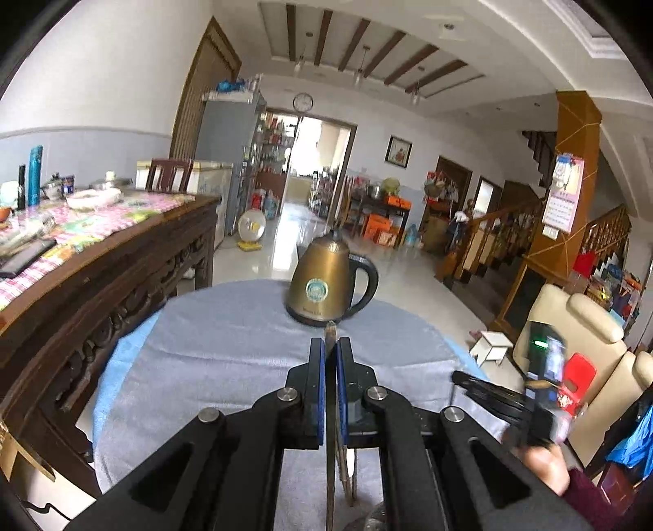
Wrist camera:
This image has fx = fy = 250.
Q: Roughly how far is the spot at pixel [114, 278] from the kettle at [327, 282] in the actual scene (cm)? Say it as you would aloud.
A: Forty-seven centimetres
Q: Next, the distance between the spot at pixel [360, 194] and the spot at pixel [242, 230]. Answer in cm. Say it as you would aloud.
A: Two hundred thirty-one centimetres
Q: Find the real distance, not the image one, between the spot at pixel [437, 233] and the spot at pixel [178, 92]. Answer in cm. Say it as you would aloud.
A: Four hundred seventy-six centimetres
Q: Which lies at a shorter distance from the camera: the spot at pixel [274, 227] or the kettle at [327, 282]?
A: The kettle at [327, 282]
